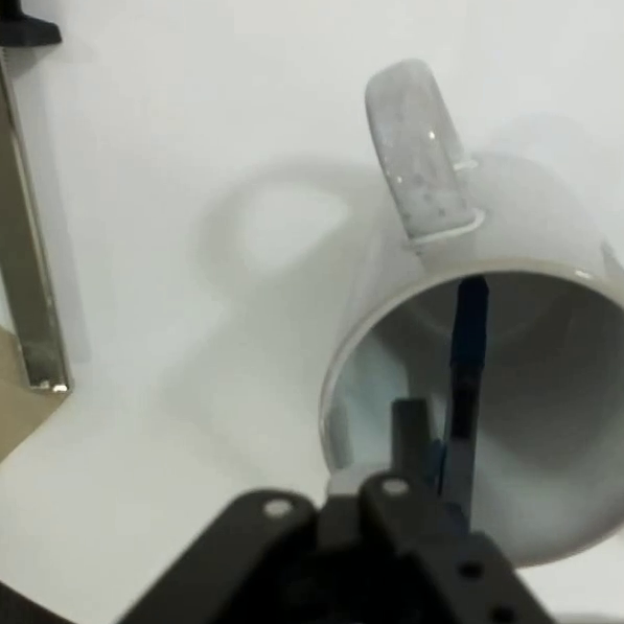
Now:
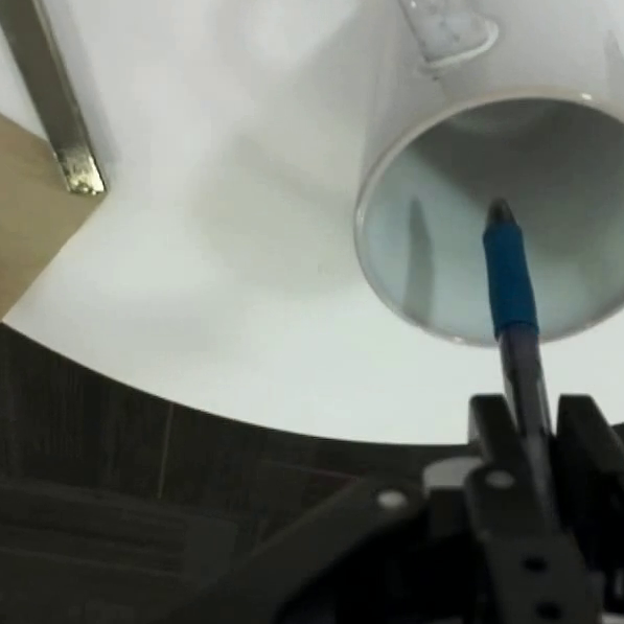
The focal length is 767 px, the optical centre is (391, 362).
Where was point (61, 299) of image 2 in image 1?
[2, 508]
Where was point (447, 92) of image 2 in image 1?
[429, 265]
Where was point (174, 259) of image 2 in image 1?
[132, 469]
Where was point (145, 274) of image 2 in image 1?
[99, 484]
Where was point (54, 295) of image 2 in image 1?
out of view
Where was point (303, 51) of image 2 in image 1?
[289, 258]
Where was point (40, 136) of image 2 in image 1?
[7, 329]
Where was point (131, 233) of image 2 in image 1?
[89, 438]
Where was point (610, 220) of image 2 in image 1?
[607, 427]
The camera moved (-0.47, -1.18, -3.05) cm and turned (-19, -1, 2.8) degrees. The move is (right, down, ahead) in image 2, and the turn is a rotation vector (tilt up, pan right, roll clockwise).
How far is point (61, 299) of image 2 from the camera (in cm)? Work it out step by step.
Same point in image 1: (2, 508)
Lens distortion: small
Without the rotation = (2, 508) rotated by (19, 1, -2.8) degrees = (24, 269)
Parallax in x = 24 - 61 = -37 px
Pixels from centre = 24 - 391 = -367 px
Depth = (focal length * move right - pixels from centre * move ahead) / parallax = (767 * (-0.47) - (-367) * (-3.05)) / (-37) = (-360.49 - 1119.35) / (-37) = -1479.84 / (-37) = 40.0 cm
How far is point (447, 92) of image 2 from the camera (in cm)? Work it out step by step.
Same point in image 1: (429, 265)
Lens distortion: small
Without the rotation = (429, 265) rotated by (19, 1, -2.8) degrees = (435, -18)
Parallax in y = -18 - 92 = -110 px
Pixels from centre = -18 - 362 = -380 px
Depth = (focal length * move down - pixels from centre * move ahead) / parallax = (767 * (-1.18) - (-380) * (-3.05)) / (-110) = (-905.06 - 1159) / (-110) = -2064.06 / (-110) = 18.8 cm
